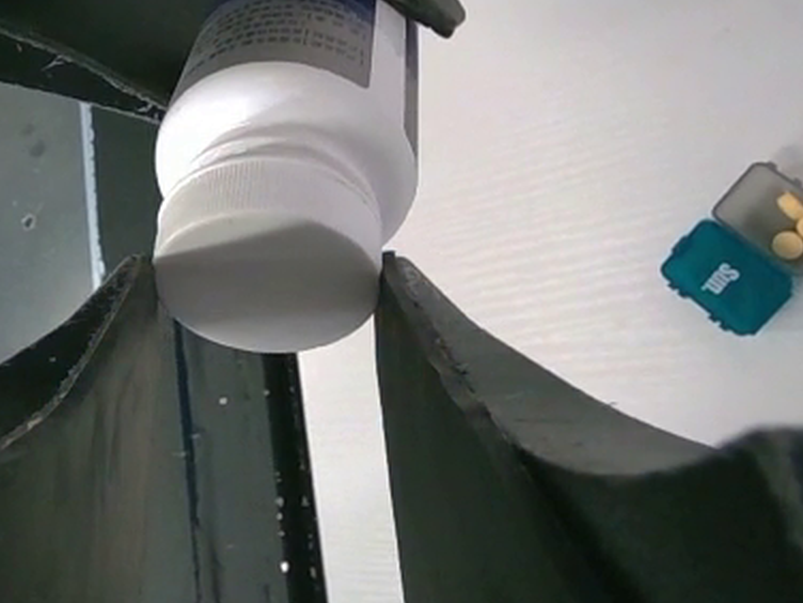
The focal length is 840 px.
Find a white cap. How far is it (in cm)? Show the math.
Position in the image: (265, 244)
Opposite edges: (154, 255), (381, 255)
Apparent span = 381 - 154 = 227 px
Physical span ~ 3.7 cm
Distance from the camera = focal length * physical span / apparent span = 840 * 3.7 / 227 = 13.7 cm
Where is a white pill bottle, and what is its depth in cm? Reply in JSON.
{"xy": [285, 148], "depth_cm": 13.9}
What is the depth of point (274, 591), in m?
0.43
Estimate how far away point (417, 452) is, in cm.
9.8
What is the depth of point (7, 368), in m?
0.10
